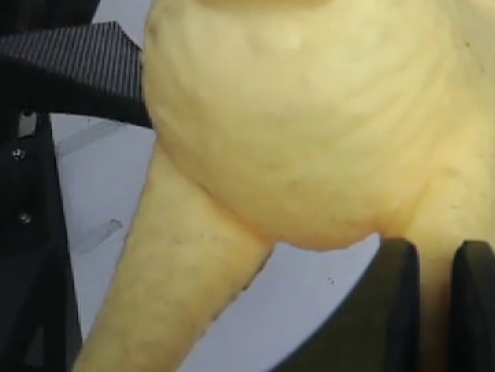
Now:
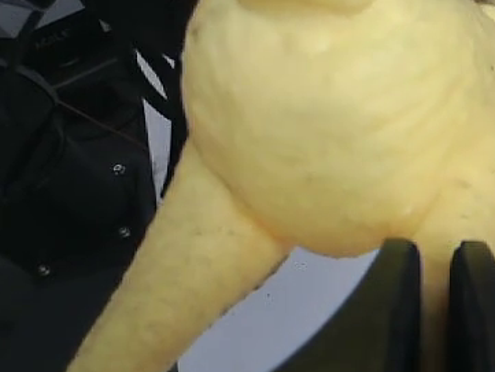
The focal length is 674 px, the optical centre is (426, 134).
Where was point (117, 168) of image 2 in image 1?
[16, 153]
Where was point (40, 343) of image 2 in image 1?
out of view
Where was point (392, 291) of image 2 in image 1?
on the gripper
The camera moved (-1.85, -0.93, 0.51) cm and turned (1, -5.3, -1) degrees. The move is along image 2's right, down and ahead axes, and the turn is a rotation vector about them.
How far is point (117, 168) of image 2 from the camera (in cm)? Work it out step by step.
Match in image 1: (16, 153)
Lens distortion: too large to triangulate
Depth ≈ 58.7 cm
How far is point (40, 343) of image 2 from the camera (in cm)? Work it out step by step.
Match in image 1: out of view, so can't triangulate
Depth ≈ 50.9 cm
